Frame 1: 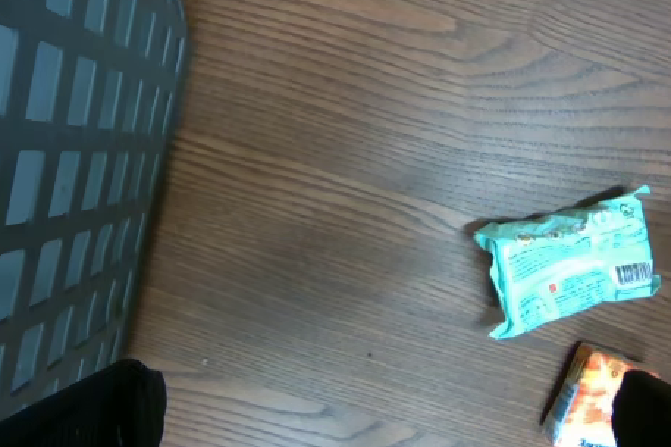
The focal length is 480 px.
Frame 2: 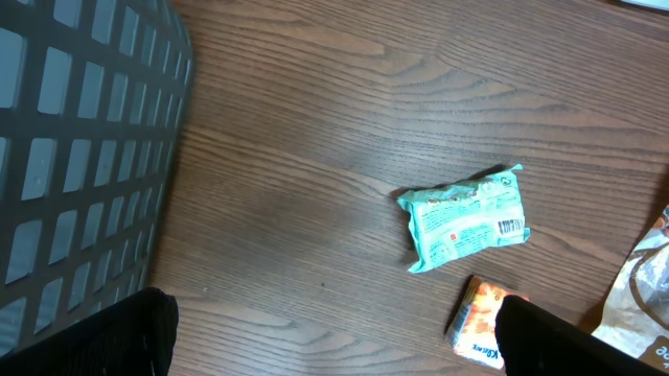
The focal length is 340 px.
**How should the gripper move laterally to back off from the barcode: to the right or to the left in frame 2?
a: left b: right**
a

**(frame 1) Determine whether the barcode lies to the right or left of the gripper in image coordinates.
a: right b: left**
a

